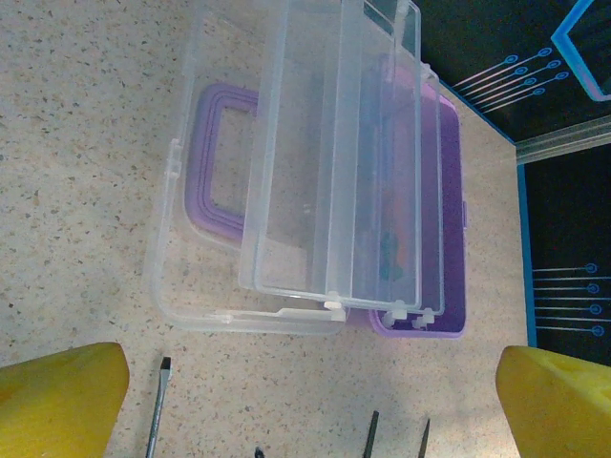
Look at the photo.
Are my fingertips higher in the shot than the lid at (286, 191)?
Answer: no
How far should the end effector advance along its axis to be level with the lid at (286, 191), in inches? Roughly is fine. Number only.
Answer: 10
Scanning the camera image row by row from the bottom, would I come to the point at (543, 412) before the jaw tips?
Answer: yes
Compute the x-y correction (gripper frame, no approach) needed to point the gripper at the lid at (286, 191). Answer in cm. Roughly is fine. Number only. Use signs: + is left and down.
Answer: [2, 5]
